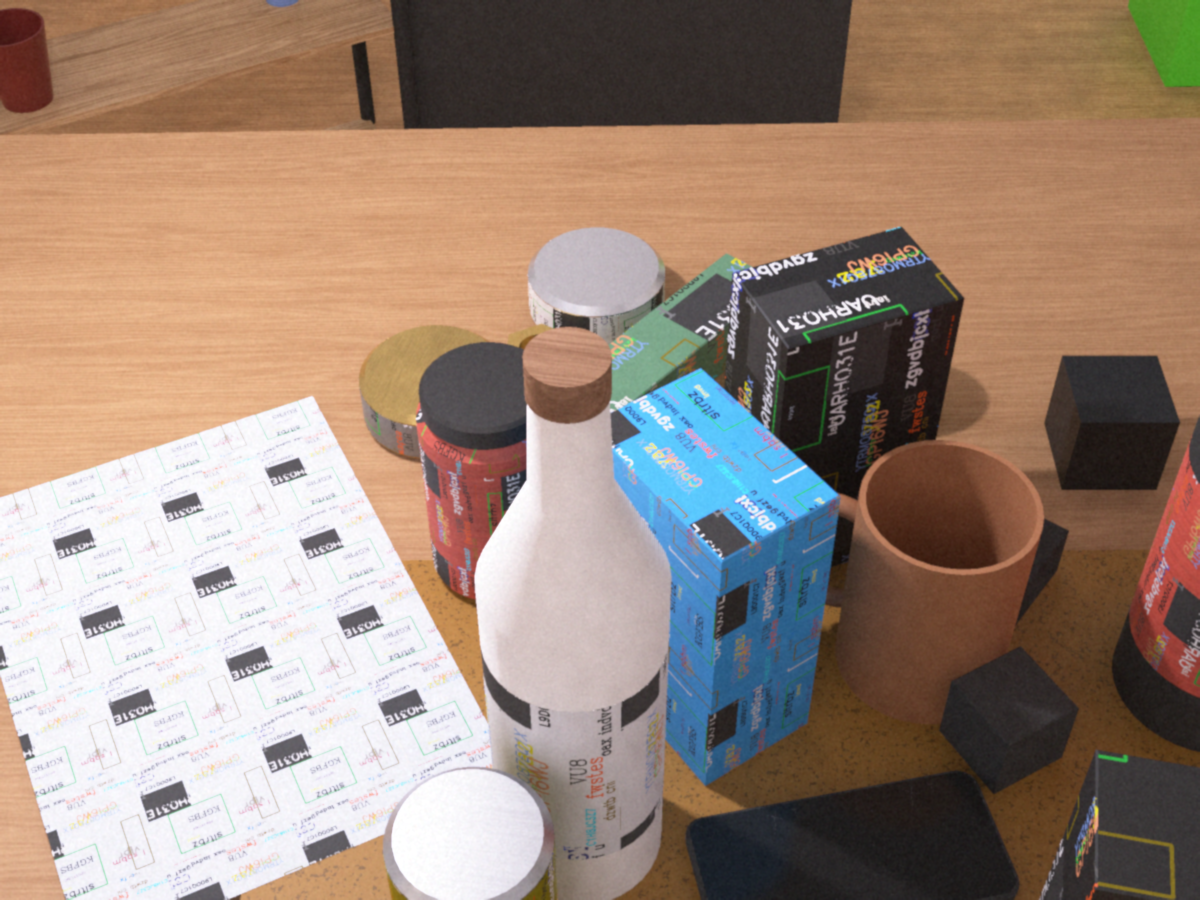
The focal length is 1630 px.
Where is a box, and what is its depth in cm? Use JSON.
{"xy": [844, 354], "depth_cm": 75.7}
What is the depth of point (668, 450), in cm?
70.4
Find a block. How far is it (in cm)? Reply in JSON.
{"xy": [1110, 422], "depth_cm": 87.9}
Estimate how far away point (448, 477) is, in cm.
79.1
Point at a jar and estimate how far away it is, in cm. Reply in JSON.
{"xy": [471, 452], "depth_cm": 77.7}
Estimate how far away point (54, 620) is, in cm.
85.2
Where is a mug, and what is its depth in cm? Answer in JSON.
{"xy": [921, 605], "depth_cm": 74.1}
